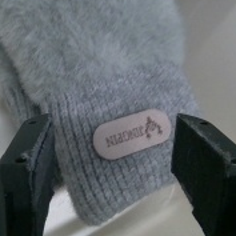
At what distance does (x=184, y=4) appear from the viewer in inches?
7.46

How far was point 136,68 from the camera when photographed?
15.0 cm

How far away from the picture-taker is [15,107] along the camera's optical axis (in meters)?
0.154

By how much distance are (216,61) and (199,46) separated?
1.5cm

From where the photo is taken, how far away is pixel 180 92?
6.16 inches

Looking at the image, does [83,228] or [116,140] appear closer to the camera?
[116,140]

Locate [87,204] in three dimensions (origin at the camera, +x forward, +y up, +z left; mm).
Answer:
(138, -42, 15)

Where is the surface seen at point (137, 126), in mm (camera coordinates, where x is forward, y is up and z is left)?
(144, -4, -9)

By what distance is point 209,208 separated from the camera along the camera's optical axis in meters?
0.081

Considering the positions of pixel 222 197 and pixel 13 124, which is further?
pixel 13 124

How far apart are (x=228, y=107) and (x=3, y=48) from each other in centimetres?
13.7

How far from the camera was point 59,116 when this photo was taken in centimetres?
13.5

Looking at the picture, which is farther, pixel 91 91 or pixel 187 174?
pixel 91 91

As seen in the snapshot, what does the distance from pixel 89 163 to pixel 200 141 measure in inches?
2.52

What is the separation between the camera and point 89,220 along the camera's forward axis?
0.142 m

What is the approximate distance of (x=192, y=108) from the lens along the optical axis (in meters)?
0.159

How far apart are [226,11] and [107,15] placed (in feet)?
0.242
